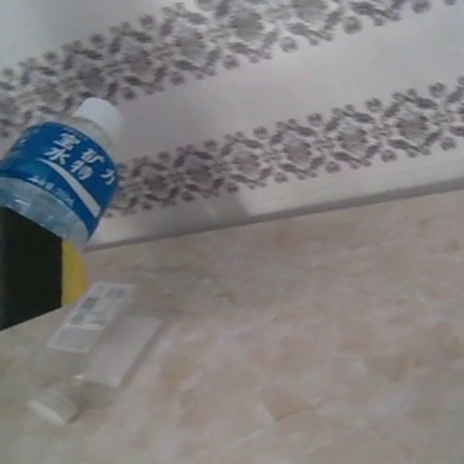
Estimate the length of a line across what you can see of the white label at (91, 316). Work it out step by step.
Real span: about 8.3 cm
Edges: (65, 351), (117, 284)
Apparent span = sqrt((117 - 65)^2 + (351 - 284)^2) = 85 px
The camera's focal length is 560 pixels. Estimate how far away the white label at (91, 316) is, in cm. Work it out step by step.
Distance = focal length * real span / apparent span = 560 * 8.3 / 85 = 54.7 cm
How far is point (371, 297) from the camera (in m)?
0.496
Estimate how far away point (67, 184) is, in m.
0.320
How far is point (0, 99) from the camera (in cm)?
61.1
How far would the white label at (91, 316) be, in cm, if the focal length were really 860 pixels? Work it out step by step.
Distance = focal length * real span / apparent span = 860 * 8.3 / 85 = 84.0 cm
